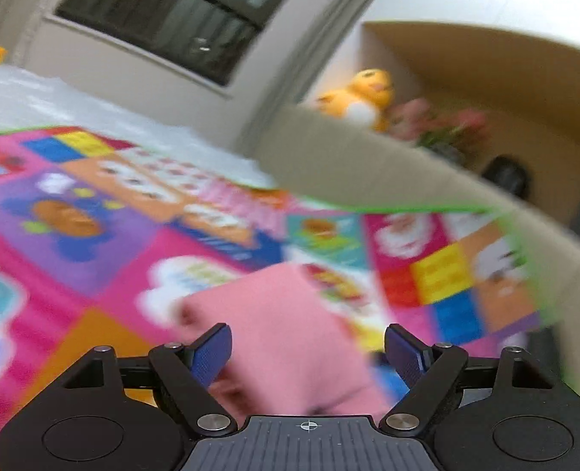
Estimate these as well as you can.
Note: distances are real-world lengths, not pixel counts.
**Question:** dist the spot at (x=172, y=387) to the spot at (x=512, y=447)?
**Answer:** 8.1 cm.

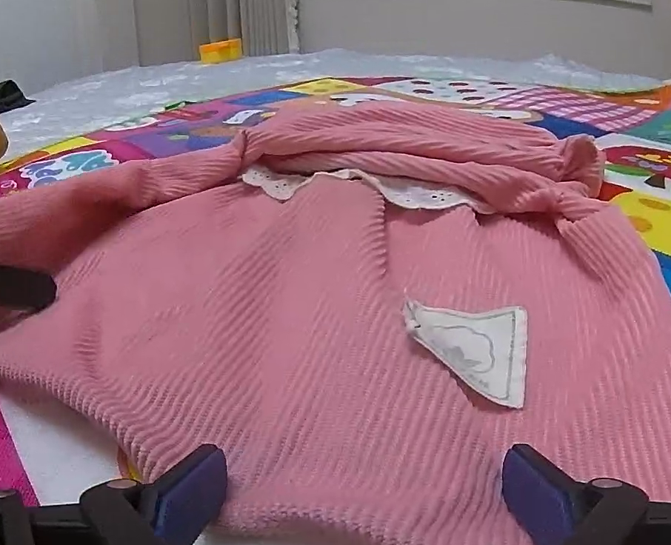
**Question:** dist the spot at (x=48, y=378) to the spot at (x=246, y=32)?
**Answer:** 248.5 cm.

